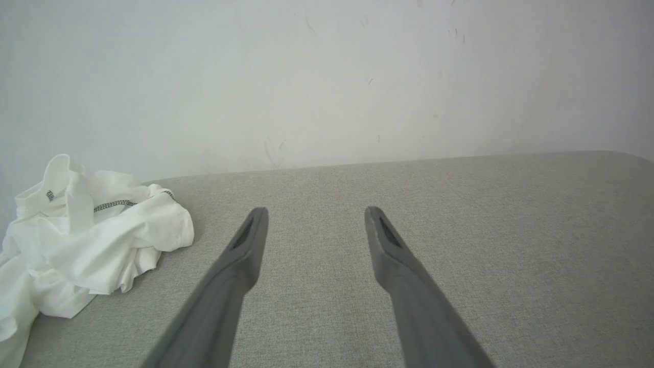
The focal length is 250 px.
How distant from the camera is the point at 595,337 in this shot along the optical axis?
18.8 centimetres

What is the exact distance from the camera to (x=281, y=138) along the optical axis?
574mm

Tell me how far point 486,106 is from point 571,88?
7.77 inches

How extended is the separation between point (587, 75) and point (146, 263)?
870 mm

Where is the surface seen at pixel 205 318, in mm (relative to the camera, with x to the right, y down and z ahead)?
(-28, 33, 59)

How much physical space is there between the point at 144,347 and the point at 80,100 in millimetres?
556

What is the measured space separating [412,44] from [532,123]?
364 millimetres

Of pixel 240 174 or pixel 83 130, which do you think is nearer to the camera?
pixel 240 174

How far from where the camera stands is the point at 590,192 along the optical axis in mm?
348

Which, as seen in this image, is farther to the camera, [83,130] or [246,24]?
[83,130]

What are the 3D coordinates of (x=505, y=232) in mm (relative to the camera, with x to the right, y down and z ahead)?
(207, 62, 284)

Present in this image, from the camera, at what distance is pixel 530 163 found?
43.4 centimetres

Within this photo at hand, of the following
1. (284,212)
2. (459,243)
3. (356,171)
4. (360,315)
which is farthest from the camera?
(356,171)

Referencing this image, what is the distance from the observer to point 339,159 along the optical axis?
61.1 cm

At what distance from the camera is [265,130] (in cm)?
56.1

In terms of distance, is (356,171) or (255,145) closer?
(356,171)

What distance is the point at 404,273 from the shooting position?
0.224ft

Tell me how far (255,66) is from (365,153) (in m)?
0.304

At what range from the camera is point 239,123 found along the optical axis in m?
0.550

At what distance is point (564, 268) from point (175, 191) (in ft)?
1.721

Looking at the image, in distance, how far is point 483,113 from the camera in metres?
0.559

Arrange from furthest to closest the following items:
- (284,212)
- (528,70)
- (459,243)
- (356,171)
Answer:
(528,70)
(356,171)
(284,212)
(459,243)

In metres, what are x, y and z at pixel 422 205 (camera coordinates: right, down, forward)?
(0.130, 0.036, 0.334)
